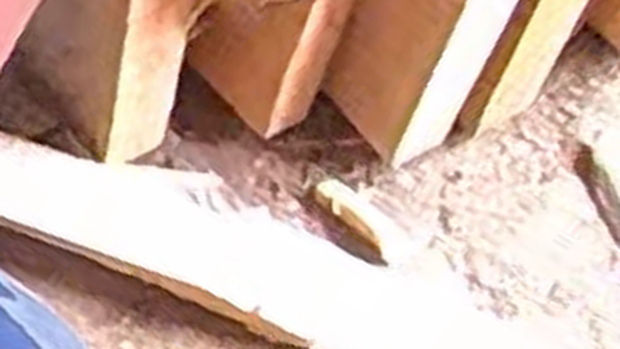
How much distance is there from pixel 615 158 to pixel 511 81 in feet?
0.202

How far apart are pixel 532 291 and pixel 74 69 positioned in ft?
0.688

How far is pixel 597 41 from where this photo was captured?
0.599 metres

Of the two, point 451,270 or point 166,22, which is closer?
point 166,22

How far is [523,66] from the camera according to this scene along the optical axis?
548 mm

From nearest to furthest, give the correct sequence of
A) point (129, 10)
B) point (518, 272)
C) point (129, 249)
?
point (129, 10) → point (129, 249) → point (518, 272)

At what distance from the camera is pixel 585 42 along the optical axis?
60.3 cm

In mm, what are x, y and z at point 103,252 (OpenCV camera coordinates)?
(-81, 30, 488)

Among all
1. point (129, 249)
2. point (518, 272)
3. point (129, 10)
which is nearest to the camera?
point (129, 10)

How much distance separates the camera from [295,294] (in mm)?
495

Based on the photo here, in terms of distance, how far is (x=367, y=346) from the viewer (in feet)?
1.637

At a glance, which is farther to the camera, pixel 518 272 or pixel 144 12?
pixel 518 272

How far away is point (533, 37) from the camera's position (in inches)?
21.05

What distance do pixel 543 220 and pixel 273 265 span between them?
12.9 cm

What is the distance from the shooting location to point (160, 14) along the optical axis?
0.449 m

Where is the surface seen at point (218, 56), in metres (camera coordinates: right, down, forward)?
(-0.038, -0.049, 0.520)

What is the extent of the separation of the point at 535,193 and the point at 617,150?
46mm

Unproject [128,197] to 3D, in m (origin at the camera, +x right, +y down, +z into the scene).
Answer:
(-0.072, 0.009, 0.499)

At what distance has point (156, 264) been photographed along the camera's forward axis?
486 mm

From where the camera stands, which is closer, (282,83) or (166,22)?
(166,22)

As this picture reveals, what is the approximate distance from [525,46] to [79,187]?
0.193m

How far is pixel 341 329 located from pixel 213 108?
0.116 metres

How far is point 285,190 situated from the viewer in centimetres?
54.6
